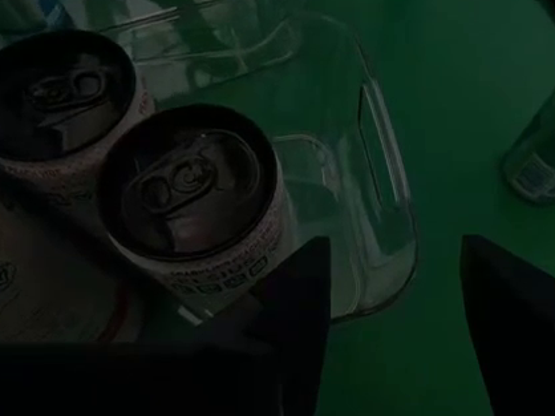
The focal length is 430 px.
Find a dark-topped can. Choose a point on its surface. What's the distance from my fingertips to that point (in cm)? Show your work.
Where the fingertips would meet: at (385, 252), depth ≈ 10.9 cm
Dark-topped can: at (191, 189), depth ≈ 13.3 cm
Ahead = object depth - fingertip depth = 13.3 - 10.9 = 2.4 cm
Right of the fingertips ≈ -5.7 cm
Down from the fingertips ≈ -1.5 cm
Distance = sqrt(ahead^2 + right^2 + down^2) = sqrt(2.4^2 + (-5.7)^2 + (-1.5)^2) = 6.4 cm
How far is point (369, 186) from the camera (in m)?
0.312
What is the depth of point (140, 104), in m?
0.149
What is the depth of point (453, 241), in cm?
29.8
